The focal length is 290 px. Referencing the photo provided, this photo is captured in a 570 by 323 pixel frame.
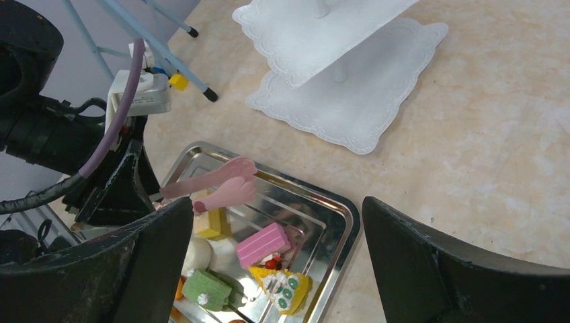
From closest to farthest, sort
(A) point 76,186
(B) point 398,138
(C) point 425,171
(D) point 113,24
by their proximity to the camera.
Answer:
(A) point 76,186 < (C) point 425,171 < (B) point 398,138 < (D) point 113,24

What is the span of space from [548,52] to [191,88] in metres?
0.602

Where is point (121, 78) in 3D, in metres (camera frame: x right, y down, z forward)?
(-0.141, -0.073, 0.248)

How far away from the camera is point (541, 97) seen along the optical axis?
0.355 meters

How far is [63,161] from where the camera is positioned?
0.264m

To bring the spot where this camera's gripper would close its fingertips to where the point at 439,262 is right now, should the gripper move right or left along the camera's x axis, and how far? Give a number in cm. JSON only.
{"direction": "right", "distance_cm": 4.6}

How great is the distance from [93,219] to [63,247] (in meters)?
0.370

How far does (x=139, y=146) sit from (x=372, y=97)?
0.327 metres

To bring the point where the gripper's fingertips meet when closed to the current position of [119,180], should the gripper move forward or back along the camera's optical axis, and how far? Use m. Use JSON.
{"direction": "forward", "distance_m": 0.124}

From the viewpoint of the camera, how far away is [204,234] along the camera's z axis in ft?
1.383

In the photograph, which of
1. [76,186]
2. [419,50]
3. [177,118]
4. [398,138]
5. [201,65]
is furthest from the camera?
[201,65]

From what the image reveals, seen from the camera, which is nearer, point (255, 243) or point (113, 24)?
point (255, 243)

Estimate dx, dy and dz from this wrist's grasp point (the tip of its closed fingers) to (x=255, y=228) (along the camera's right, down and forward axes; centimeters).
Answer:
(-4.0, 7.3, 27.2)

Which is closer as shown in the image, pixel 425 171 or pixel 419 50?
pixel 425 171

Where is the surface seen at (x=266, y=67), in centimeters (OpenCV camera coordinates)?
(-3.7, -18.8, 56.9)

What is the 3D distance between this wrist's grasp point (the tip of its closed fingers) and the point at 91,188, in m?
0.218

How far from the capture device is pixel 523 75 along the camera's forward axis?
0.375m

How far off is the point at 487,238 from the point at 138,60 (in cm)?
38.0

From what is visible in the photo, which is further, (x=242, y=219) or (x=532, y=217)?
(x=242, y=219)

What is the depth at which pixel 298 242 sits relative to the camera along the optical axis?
1.265 ft

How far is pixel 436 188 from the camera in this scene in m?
0.353

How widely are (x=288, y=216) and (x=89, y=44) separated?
488 mm

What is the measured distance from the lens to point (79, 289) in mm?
64

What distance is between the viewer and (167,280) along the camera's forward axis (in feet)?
0.373

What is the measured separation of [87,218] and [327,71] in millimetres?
398

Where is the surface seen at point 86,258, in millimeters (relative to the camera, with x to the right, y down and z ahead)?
(-50, 24, 72)

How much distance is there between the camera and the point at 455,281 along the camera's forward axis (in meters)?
0.070
